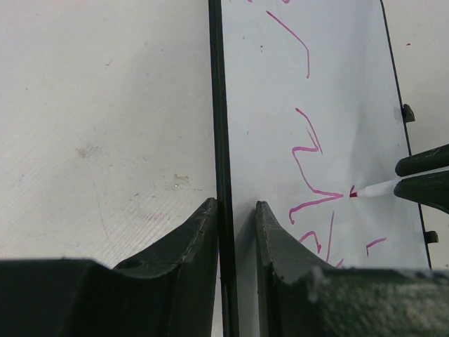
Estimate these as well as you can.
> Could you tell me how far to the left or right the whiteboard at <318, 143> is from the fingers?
For the whiteboard at <318, 143>: 5.1 centimeters right.
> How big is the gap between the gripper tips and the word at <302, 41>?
Roughly 13.3 centimeters.
